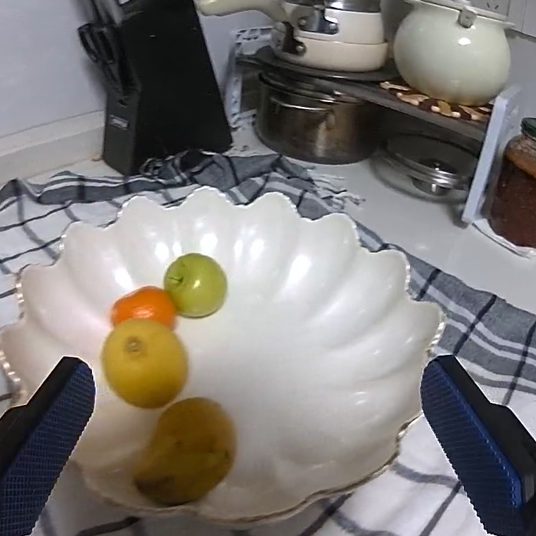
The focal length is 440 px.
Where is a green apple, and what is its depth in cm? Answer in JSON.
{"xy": [196, 284], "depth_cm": 31.7}
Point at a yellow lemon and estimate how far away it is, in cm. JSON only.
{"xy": [145, 362], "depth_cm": 23.1}
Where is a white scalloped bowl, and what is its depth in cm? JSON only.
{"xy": [322, 260], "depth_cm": 35.9}
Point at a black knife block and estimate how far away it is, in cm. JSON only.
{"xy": [166, 83], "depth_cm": 49.6}
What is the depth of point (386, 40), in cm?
57.6
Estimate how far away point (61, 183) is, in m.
0.47
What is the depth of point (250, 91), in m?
0.67
